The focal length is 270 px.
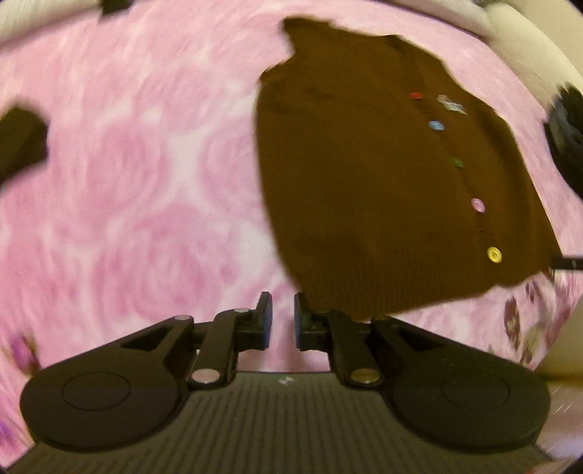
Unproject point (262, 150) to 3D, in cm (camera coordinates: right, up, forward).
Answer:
(-2.5, 8.0, 24.7)

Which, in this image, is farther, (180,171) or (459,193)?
(459,193)

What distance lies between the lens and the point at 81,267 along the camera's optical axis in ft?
0.56

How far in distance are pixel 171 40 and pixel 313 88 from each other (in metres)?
0.24

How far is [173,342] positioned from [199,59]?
36.2 cm

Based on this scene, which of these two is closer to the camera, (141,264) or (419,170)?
(141,264)

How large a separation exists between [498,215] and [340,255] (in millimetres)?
237

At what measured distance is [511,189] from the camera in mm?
307

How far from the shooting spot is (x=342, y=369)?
6.5cm

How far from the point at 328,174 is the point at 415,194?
0.09 meters

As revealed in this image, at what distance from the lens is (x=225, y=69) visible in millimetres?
298

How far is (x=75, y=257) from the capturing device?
173 millimetres

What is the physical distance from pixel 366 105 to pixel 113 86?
32.5 cm

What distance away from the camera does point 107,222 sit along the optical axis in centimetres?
19.3

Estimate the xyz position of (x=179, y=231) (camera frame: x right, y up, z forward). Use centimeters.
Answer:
(-8.6, 0.4, 20.3)

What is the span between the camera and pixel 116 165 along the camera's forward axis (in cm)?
21.7

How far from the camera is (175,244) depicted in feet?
0.65

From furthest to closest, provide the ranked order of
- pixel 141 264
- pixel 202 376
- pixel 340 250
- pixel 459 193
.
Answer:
pixel 459 193, pixel 340 250, pixel 141 264, pixel 202 376

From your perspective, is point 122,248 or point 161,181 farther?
point 161,181

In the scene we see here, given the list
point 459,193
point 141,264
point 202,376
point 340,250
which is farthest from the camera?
point 459,193

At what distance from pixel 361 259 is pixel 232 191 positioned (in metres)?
0.12

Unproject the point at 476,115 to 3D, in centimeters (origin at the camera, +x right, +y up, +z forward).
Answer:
(34.4, 22.4, 38.3)

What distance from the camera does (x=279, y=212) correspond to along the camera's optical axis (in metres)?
0.22
